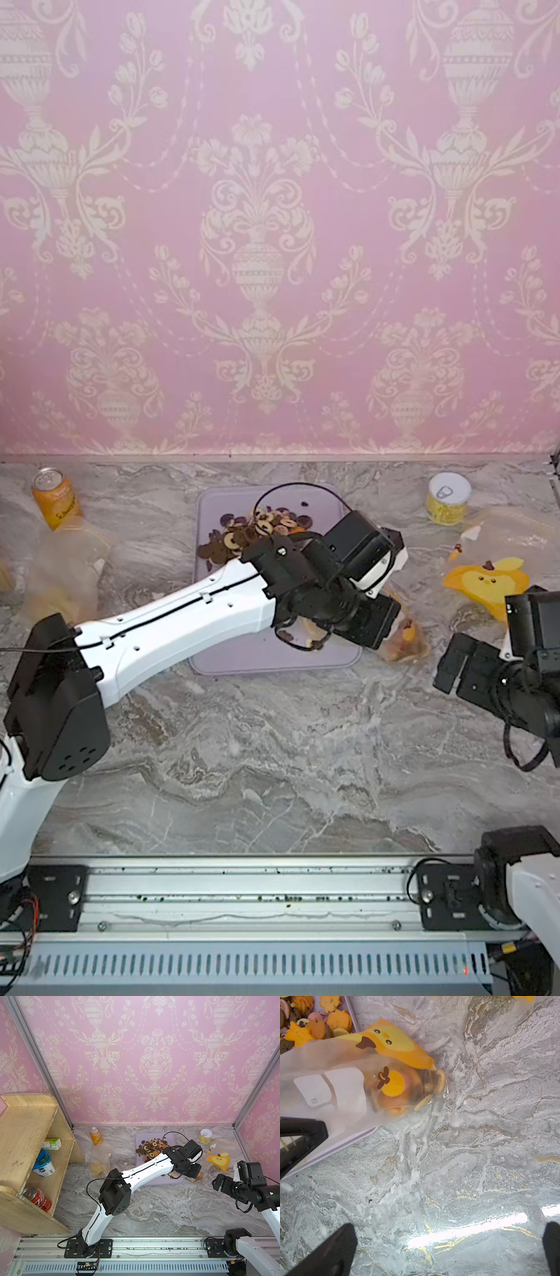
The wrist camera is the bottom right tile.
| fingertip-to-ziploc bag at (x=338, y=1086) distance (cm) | 14.3 |
